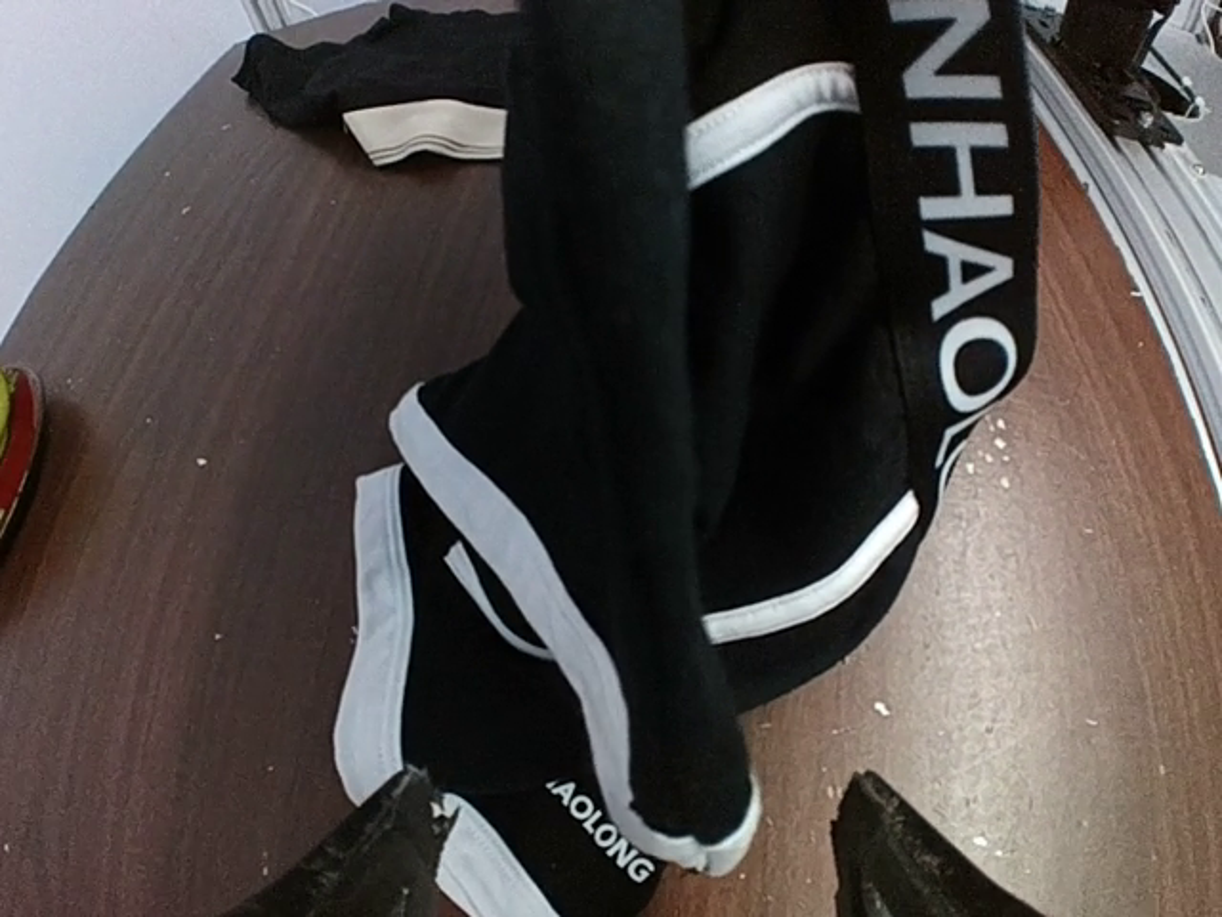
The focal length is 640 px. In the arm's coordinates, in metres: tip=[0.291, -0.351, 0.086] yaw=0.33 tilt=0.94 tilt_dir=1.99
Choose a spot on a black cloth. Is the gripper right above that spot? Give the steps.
Black cloth: pixel (417, 56)
Spot straight below the gripper: (665, 810)
Gap right in the picture: about -0.147 m
Gap up in the picture: about 0.404 m
Picture right, in the arm's axes = (cos(yaw), sin(yaw)) = (cos(0.33), sin(0.33)) = (0.946, 0.324)
Picture up, in the arm's axes = (-sin(yaw), cos(yaw)) = (-0.324, 0.946)
Move = gap right * picture right + gap up * picture up = -0.147 * (0.946, 0.324) + 0.404 * (-0.324, 0.946) = (-0.270, 0.335) m
Goal = tip + move = (0.291, -0.351) + (-0.270, 0.335) = (0.021, -0.016) m
Distance to move = sqrt((-0.270)^2 + 0.335^2) = 0.430 m
Lined up (within 0.02 m)? 0.430 >= 0.02, so no
